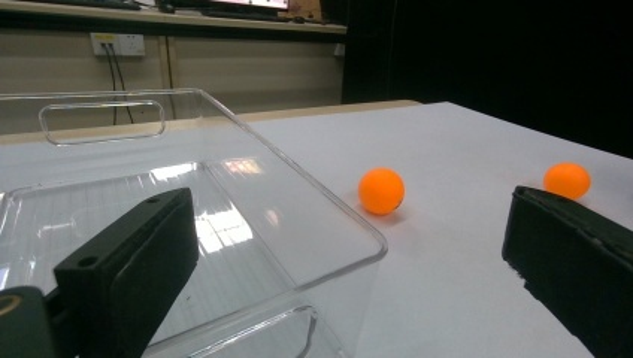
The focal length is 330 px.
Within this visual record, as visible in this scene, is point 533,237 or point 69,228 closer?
point 533,237

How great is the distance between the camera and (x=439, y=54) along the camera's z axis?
1.21 m

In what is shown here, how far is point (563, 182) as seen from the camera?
32.9 cm

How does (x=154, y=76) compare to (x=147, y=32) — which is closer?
(x=147, y=32)

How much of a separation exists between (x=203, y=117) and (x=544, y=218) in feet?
0.92

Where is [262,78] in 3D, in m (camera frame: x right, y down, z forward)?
(-0.278, -0.511, 1.639)

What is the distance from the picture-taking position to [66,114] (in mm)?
251

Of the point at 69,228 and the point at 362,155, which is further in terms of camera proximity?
the point at 362,155

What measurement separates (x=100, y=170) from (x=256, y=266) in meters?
0.18

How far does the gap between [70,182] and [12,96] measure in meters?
0.08

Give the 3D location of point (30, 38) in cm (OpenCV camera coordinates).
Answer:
(-97.0, -47.9, 109.2)

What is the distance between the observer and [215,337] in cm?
9.2

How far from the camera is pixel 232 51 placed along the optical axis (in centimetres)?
150.1

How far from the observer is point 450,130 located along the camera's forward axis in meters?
0.53

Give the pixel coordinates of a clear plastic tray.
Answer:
[224,202]

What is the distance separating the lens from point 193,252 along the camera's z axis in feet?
0.29

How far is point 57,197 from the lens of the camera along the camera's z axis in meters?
0.26

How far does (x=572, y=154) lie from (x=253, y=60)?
1401 mm
